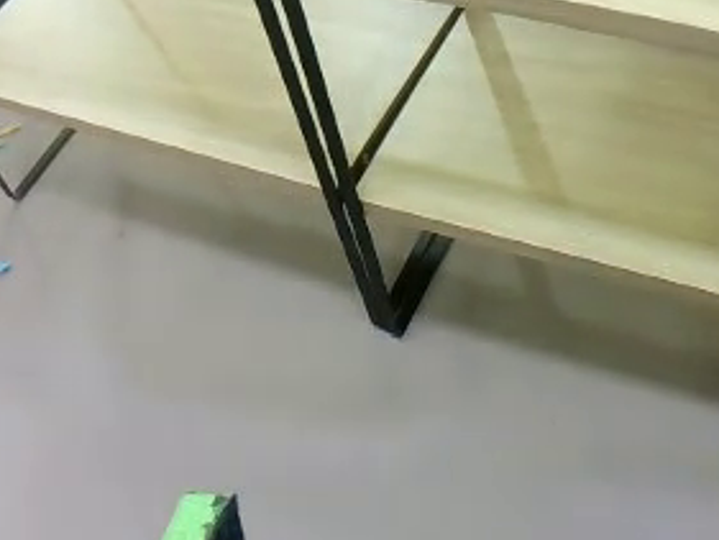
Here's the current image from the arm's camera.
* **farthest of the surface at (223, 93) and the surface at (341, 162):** the surface at (223, 93)
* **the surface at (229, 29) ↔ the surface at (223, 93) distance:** 6.9 centimetres
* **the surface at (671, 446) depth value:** 58.6 centimetres
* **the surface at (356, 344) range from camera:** 68.6 centimetres
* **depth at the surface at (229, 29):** 67.8 centimetres
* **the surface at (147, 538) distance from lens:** 63.3 centimetres
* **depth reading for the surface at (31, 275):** 79.5 centimetres
